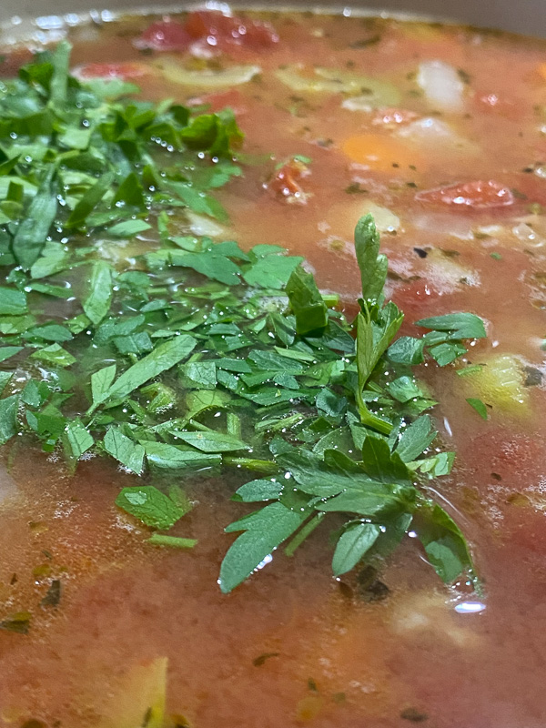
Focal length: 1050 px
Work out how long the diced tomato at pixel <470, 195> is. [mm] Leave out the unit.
20
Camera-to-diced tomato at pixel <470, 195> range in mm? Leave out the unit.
212
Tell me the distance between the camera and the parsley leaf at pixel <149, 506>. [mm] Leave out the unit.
162
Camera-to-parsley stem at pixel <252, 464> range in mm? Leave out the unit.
164
